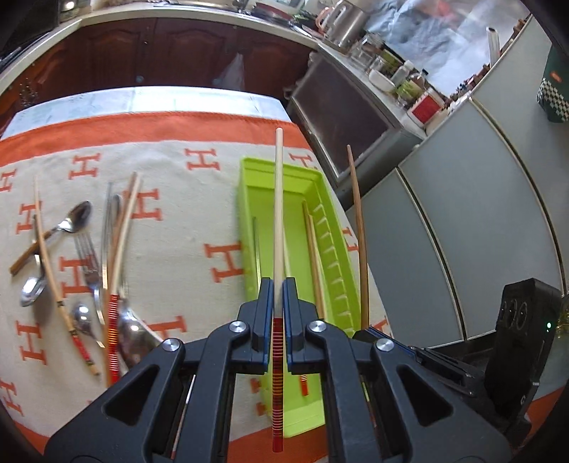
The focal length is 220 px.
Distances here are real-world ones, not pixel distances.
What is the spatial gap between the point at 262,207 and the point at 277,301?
0.187m

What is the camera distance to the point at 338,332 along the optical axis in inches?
3.03

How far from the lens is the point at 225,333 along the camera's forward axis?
0.244ft

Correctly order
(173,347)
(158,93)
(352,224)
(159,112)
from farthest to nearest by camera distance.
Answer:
(352,224)
(158,93)
(159,112)
(173,347)

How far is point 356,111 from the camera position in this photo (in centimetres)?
67.6

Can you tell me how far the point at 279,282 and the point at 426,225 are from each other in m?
0.566

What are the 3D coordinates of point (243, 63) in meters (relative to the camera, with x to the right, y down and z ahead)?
(-0.160, -0.723, 0.788)

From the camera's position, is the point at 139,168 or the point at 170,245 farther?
the point at 139,168

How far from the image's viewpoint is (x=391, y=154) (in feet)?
2.042

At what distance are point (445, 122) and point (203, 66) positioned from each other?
94.0 cm

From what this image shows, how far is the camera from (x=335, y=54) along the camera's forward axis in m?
0.731

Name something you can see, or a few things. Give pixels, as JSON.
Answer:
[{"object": "lime green tray", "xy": [249, 221]}, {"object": "fork", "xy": [89, 264]}, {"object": "brown chopstick", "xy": [360, 231]}]

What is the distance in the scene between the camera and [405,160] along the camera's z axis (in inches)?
21.83

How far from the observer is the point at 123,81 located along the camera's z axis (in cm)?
61.7

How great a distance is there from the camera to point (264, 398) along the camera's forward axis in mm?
168

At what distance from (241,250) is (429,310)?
0.563m

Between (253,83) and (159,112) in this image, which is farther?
(253,83)

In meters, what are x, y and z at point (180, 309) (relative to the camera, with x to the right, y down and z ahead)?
(-0.095, 0.083, 0.186)
